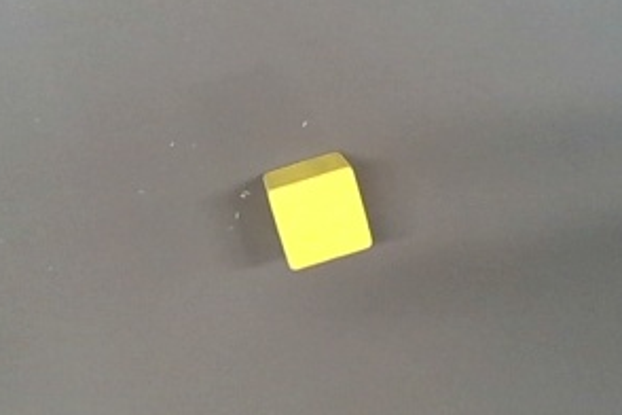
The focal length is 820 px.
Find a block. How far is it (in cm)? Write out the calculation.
Location: (316, 214)
Edge pixels: (273, 224), (362, 197)
Size in the image = √((362 - 273)² + (224 - 197)²) = 93 px
True size ≈ 5.2 cm
Distance from the camera = focal length · true size / size in the image = 820 · 5.2 / 93 = 45.8 cm
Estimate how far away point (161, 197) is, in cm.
50.1
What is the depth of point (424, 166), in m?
0.502
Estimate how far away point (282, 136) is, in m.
0.495
